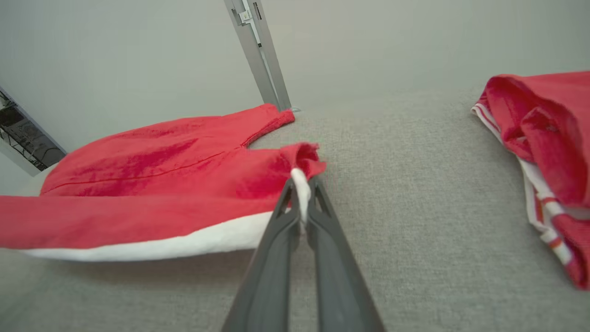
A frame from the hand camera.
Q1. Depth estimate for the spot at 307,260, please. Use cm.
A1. 15.3 centimeters

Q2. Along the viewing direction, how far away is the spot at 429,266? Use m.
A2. 0.133 meters

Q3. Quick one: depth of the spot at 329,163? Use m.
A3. 0.223 meters

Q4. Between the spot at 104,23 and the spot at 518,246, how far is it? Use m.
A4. 0.877 meters

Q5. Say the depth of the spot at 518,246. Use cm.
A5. 12.7 centimeters

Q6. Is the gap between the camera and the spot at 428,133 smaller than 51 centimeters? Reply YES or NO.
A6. YES

